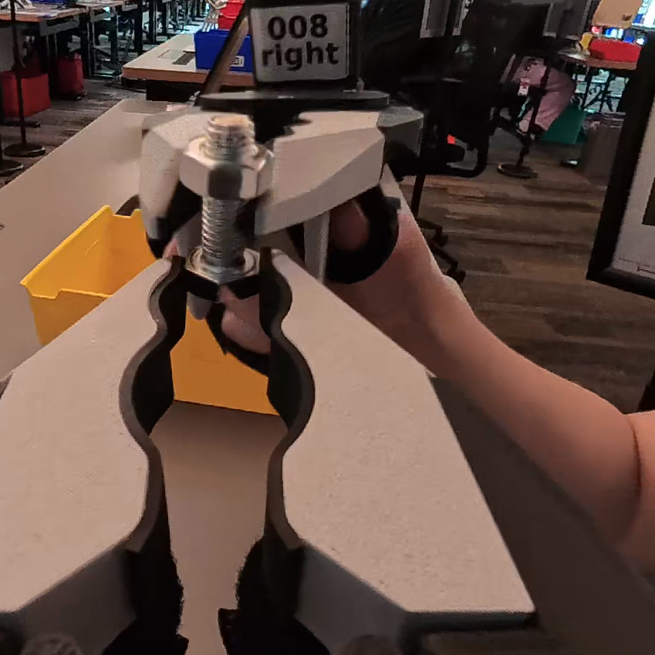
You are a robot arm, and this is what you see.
[INFO] estimated depth of the hex nut at <215, 170> (mm): 117
[INFO] the steel bolt at <220, 221>-pixel <625, 402> closer to camera: steel bolt at <220, 221>
[INFO] distance from camera to pixel <371, 270> (mm): 223
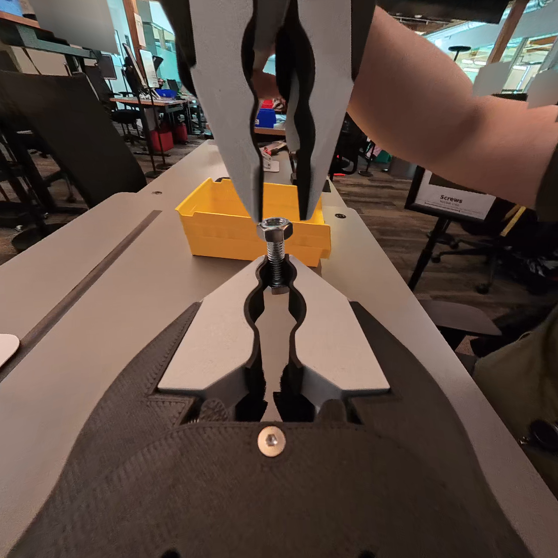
[INFO] estimated depth of the silver bolt at <276, 265> (mm): 126
[INFO] the hex nut at <274, 230>-the yellow bin at <229, 241> closer to camera: hex nut
[INFO] distance from camera to pixel <512, 523> (mm): 205
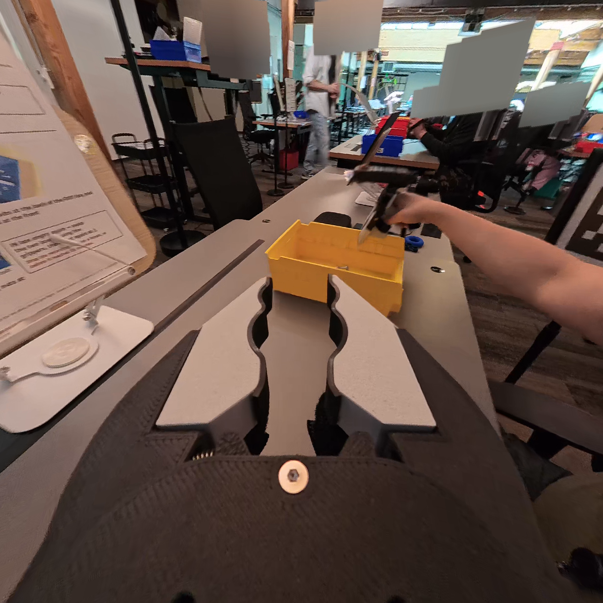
[INFO] estimated depth of pixel <488, 280> (mm): 2003
[INFO] pixel <47, 82>-the white stand at <116, 333> closer to camera: white stand at <116, 333>
[INFO] distance from camera to the bin at <375, 290> (mm): 495
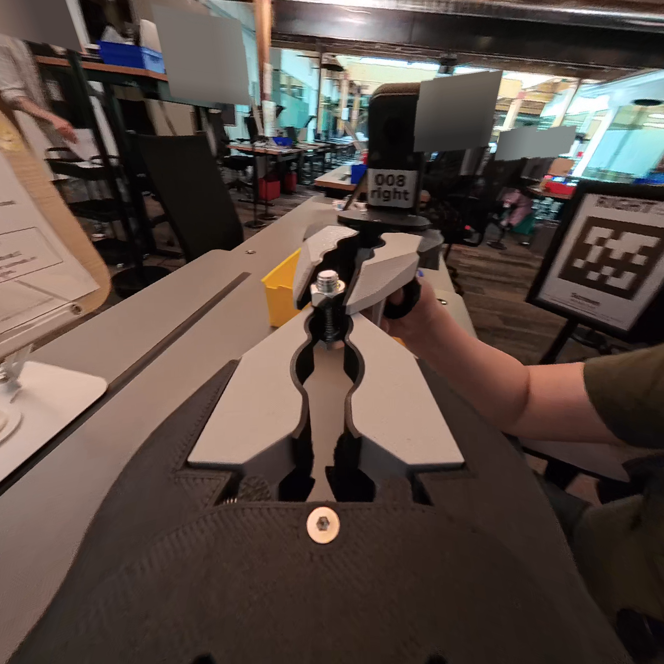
[INFO] estimated depth of the grey table at <144, 341> (mm): 488
[INFO] the yellow bin at <284, 291>-the hex nut at <326, 293> closer to camera: hex nut
[INFO] distance from camera to the instruction board at <36, 251> (mm): 297
